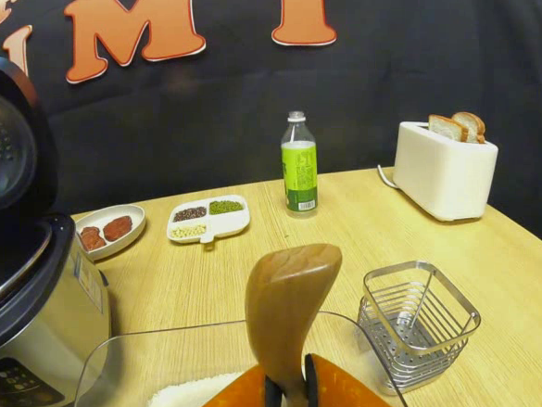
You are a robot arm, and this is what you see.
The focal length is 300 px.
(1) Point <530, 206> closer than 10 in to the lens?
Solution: no
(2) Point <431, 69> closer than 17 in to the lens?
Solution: no
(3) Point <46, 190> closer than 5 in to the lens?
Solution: no
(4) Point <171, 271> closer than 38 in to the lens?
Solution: yes
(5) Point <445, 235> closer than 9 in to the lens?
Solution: no
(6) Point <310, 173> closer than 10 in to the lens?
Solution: no
